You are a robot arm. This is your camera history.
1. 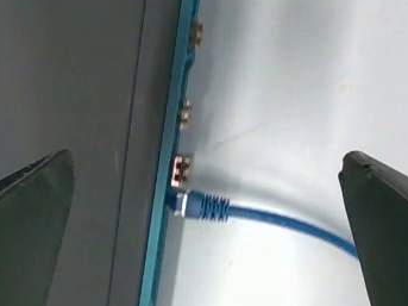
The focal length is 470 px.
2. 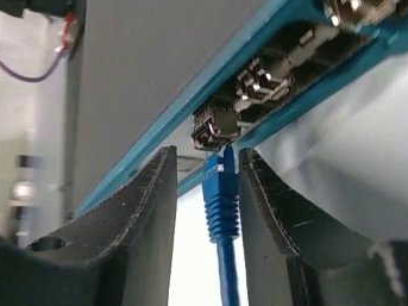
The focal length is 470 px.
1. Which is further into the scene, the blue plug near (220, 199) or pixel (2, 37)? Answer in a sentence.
Pixel (2, 37) sits farther back.
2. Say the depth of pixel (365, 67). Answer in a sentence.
It's about 12.7 cm away.
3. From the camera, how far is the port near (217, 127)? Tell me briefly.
Roughly 13.9 cm.
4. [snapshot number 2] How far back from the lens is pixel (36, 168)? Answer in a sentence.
Pixel (36, 168) sits about 90.5 cm away.
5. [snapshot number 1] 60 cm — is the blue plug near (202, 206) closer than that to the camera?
Yes.
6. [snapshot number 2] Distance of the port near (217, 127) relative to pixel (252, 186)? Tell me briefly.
Around 3.3 cm.
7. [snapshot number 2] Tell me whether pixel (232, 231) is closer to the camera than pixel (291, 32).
No.
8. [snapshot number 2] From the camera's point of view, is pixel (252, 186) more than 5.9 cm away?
Yes.
